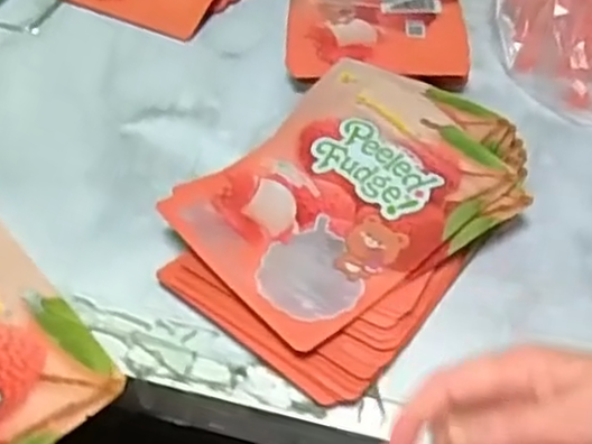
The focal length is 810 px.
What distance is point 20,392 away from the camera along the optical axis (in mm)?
393

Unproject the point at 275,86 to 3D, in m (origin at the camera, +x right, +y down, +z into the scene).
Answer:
(-0.018, -0.119, 0.715)

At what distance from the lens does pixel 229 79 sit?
0.721 meters

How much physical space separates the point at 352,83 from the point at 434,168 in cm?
11.8

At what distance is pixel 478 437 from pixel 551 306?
22.8cm

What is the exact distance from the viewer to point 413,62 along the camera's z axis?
688 millimetres

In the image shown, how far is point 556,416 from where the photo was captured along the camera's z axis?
36.3 cm

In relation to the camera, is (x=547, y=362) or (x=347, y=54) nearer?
(x=547, y=362)

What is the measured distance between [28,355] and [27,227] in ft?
0.739

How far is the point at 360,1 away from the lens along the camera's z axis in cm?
77.1

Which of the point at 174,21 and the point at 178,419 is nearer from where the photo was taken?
the point at 178,419

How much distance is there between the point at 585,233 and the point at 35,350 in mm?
403

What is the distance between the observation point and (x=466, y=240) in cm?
56.1

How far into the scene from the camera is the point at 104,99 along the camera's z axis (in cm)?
71.2

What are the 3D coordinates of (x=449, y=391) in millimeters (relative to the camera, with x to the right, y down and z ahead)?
(73, 81, 388)

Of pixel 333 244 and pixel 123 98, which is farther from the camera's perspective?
pixel 123 98

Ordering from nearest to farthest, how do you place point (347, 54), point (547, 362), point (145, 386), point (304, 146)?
point (547, 362) → point (145, 386) → point (304, 146) → point (347, 54)

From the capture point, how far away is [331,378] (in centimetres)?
50.7

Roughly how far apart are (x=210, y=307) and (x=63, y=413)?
176mm

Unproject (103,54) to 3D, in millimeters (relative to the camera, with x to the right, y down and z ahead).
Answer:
(-173, -152, 748)

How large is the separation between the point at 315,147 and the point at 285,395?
0.186 m

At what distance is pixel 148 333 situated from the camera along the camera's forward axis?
54.8 cm

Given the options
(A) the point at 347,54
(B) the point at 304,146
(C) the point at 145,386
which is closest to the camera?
(C) the point at 145,386
